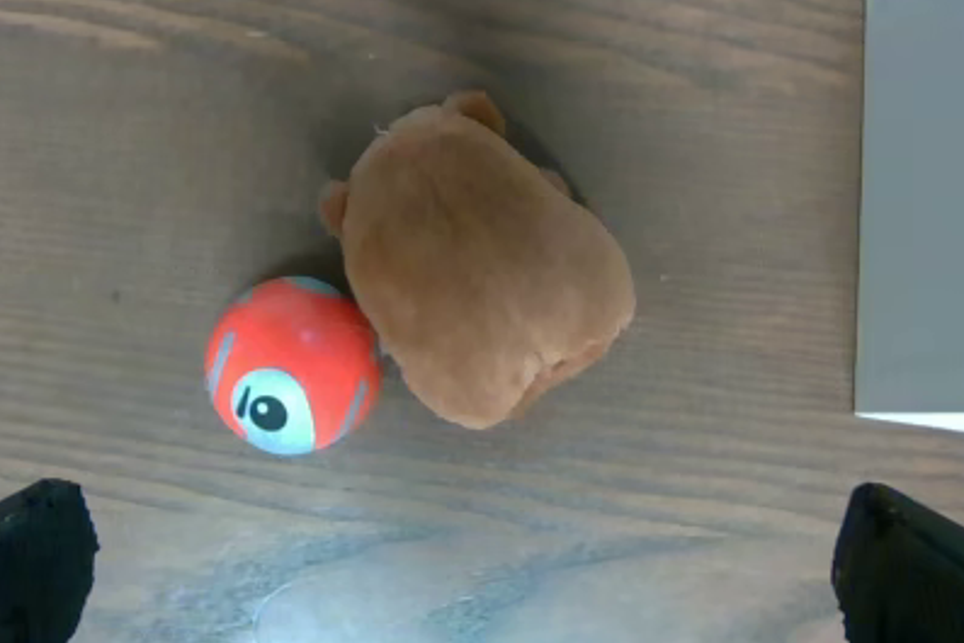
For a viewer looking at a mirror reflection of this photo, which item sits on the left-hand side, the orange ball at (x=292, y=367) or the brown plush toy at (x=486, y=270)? The brown plush toy
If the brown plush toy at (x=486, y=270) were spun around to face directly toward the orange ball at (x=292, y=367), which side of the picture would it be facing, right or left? Left
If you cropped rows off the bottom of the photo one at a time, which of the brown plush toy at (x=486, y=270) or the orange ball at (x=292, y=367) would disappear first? The orange ball
